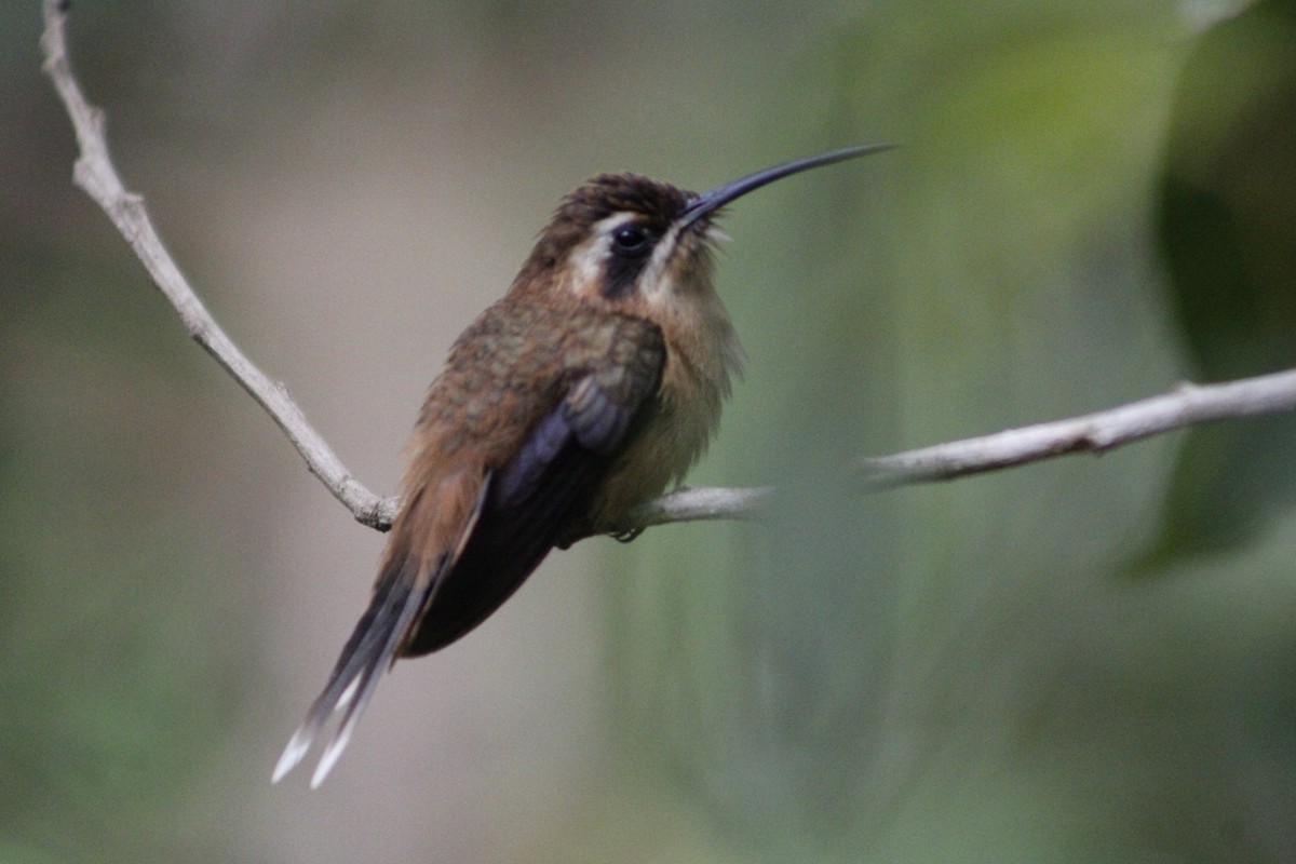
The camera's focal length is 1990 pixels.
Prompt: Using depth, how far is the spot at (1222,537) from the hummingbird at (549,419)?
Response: 15.2 centimetres

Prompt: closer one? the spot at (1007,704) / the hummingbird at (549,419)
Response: the spot at (1007,704)

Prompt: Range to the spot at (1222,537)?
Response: 13.1 centimetres

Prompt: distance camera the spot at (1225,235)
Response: 13.3 centimetres

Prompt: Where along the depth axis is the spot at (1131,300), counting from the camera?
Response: 13.2 centimetres

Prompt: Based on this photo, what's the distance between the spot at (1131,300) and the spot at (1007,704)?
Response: 2.8 centimetres

